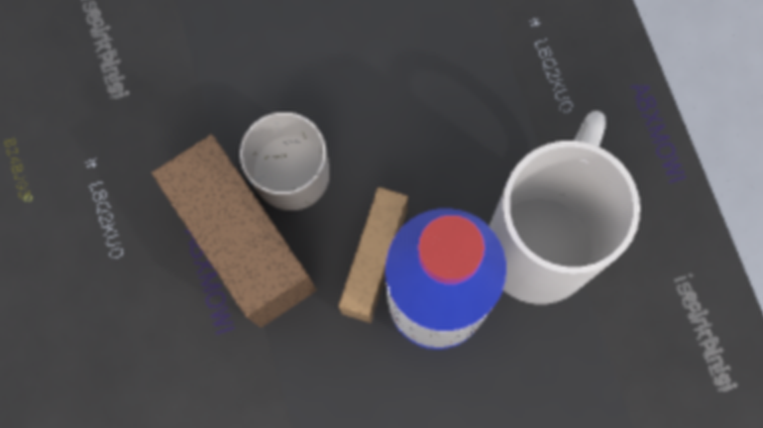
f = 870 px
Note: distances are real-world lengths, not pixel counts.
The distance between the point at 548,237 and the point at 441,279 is 18.5 cm.
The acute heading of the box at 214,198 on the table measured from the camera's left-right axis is 56 degrees.
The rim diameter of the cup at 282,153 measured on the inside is 5.0 cm.
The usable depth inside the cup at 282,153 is 3.8 cm.
